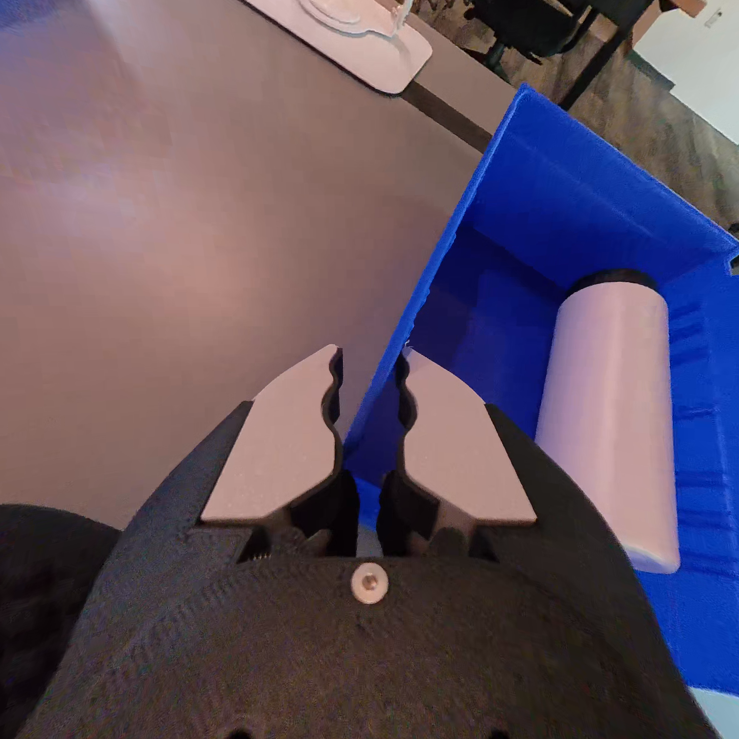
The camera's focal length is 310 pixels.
<question>Between the point at (38, 445) and the point at (14, 332), how far is it, in cm? Leave out the unit.</question>
<answer>6.2</answer>
<question>How far is the point at (456, 542) located from the point at (294, 325), in cm? Leave out the unit.</question>
<answer>17.7</answer>
<question>Measure the straight-line distance from the point at (333, 326) to the point at (693, 136). Give it in cm. Leave out the unit.</question>
<answer>450.5</answer>
<question>Please verify whether the lens is less than 48 centimetres from the point at (737, 716). True or false?</question>
<answer>True.</answer>
<question>depth of the point at (333, 326)
Give it in cm. Leave out the unit.</question>
<answer>21.9</answer>
<question>Which of these is closer to the viewer: the point at (294, 325) or the point at (693, 136)?</question>
<answer>point at (294, 325)</answer>
<question>Which has more distance from the camera: the point at (456, 542) or the point at (38, 445)?</question>
<answer>point at (38, 445)</answer>
<question>Estimate depth: the point at (14, 332). Give it in cm. Leave out the unit.</question>
<answer>15.9</answer>
